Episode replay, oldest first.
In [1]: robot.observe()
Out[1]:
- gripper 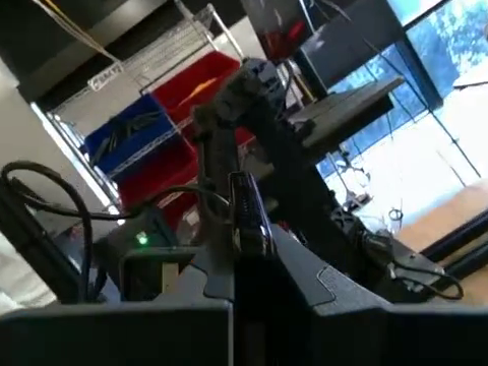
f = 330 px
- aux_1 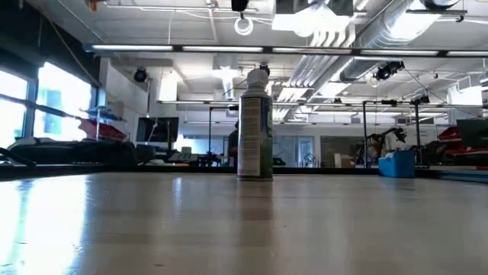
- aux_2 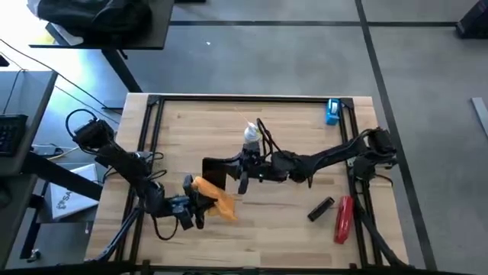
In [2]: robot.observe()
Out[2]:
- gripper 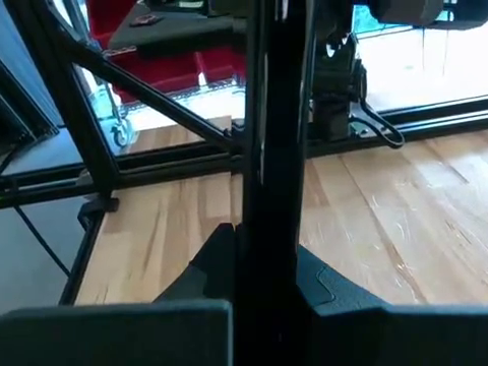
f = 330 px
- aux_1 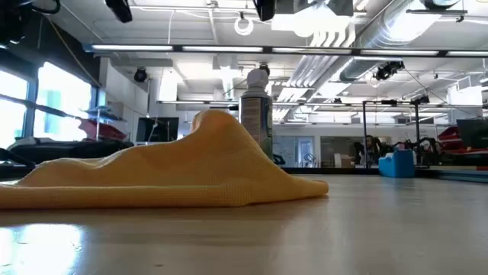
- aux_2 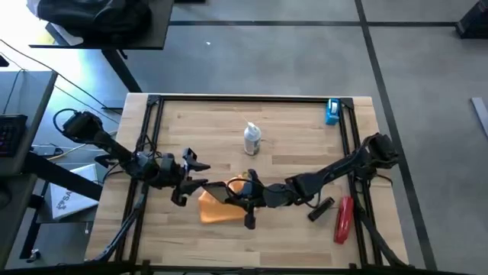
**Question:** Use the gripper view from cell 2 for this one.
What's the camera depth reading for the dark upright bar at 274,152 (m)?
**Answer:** 0.07

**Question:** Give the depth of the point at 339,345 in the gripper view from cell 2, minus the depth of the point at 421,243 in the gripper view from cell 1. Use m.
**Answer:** -0.54

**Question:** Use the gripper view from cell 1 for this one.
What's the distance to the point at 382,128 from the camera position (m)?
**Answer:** 3.39

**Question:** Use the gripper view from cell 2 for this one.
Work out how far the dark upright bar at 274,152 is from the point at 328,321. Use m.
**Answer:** 0.03

